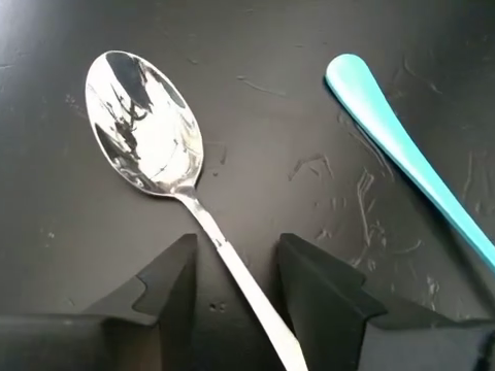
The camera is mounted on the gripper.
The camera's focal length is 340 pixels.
Measured from the fingertips, the all-silver spoon seen at (x=147, y=123) is 0.05 m away.
Relative to the jaws, the side-to-side position of the teal spoon handle seen at (x=415, y=155) is 0.06 m right.
The teal spoon handle seen at (x=415, y=155) has a depth from the camera of 0.11 m.
In the gripper's camera frame, the direction toward the teal spoon handle seen at (x=415, y=155) is up.
